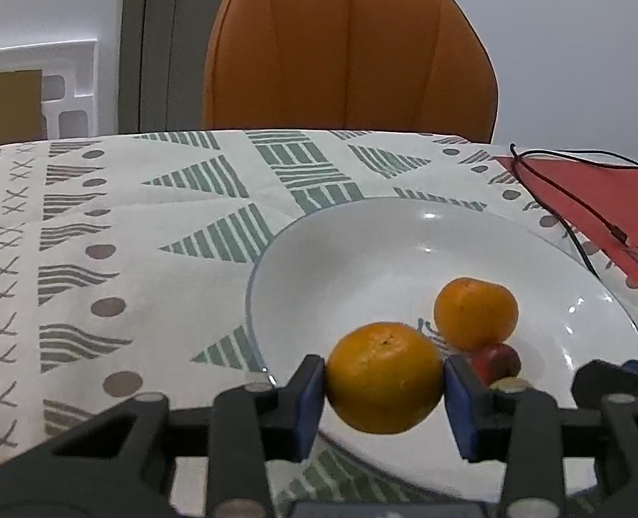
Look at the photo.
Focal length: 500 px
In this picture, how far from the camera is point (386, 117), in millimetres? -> About 758 mm.
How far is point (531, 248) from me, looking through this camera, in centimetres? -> Roughly 29.2 cm from the viewpoint.
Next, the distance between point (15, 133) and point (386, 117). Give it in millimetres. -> approx 1244 mm
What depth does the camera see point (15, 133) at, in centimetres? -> The camera is 134.8 cm from point (15, 133).
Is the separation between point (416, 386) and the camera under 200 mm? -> yes
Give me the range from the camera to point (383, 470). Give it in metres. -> Estimated at 0.159 m.
